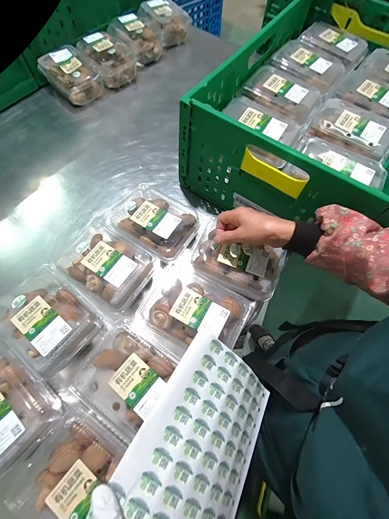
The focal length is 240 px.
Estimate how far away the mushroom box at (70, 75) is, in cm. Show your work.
Opposite edges: (50, 52), (94, 100)
True size ≈ 19.3 cm
Size in pixels = √((94 - 50)² + (100 - 52)²) = 65 px
Distance = focal length × true size / size in pixels = 240 × 19.3 / 65 = 71.3 cm
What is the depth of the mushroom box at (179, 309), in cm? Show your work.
Opposite edges: (148, 291), (239, 336)
True size ≈ 18.1 cm
Size in pixels = √((239 - 148)² + (336 - 291)²) = 102 px
Distance = focal length × true size / size in pixels = 240 × 18.1 / 102 = 42.6 cm
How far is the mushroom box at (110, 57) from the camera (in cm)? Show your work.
Opposite edges: (92, 33), (129, 83)
True size ≈ 19.5 cm
Size in pixels = √((129 - 92)² + (83 - 33)²) = 62 px
Distance = focal length × true size / size in pixels = 240 × 19.5 / 62 = 75.5 cm
